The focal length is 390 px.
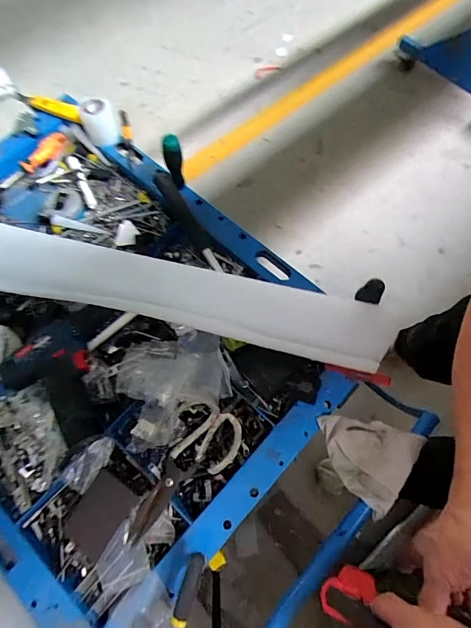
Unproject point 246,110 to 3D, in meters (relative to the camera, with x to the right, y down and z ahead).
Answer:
(0.050, -0.929, 1.788)

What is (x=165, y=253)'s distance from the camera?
691 millimetres

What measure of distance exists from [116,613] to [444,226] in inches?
61.04

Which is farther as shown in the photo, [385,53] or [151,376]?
[385,53]

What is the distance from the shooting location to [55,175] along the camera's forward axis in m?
0.78

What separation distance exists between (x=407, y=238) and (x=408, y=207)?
126 millimetres

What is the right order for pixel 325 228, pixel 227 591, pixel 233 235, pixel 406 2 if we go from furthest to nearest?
1. pixel 406 2
2. pixel 325 228
3. pixel 227 591
4. pixel 233 235

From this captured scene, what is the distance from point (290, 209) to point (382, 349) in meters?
1.14

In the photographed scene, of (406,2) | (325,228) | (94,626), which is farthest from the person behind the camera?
(406,2)

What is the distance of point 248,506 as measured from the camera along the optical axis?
1.715 feet

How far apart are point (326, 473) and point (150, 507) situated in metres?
0.82

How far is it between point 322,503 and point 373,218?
104.1 cm

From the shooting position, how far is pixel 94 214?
2.390 ft

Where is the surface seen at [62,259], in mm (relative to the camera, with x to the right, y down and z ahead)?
(-240, -76, 545)

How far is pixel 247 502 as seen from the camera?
524 mm

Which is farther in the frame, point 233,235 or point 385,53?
point 385,53

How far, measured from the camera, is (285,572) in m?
1.12

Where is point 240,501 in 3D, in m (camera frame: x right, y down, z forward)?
(0.007, 0.251, 0.525)

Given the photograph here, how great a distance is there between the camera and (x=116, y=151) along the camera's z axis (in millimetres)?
757

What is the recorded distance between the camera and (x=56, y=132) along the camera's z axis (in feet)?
2.63

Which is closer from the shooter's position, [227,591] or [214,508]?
[214,508]

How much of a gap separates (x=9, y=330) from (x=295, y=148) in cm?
131.6

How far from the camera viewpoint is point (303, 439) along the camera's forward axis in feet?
1.80
